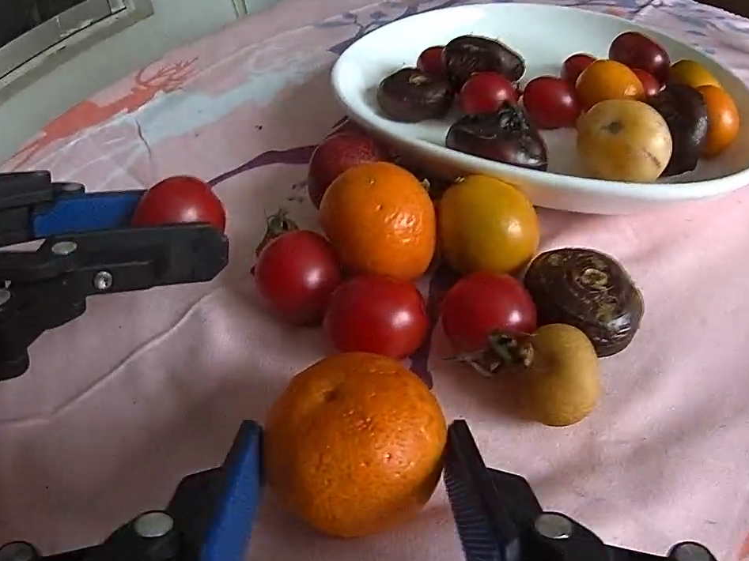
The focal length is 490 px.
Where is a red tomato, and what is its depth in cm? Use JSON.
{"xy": [372, 312], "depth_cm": 14.6}
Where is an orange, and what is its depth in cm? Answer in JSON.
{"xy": [354, 430], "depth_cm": 10.2}
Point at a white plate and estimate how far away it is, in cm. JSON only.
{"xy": [543, 34], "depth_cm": 30.3}
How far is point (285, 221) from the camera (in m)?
0.221
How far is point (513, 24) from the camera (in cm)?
30.8
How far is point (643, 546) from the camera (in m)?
0.103
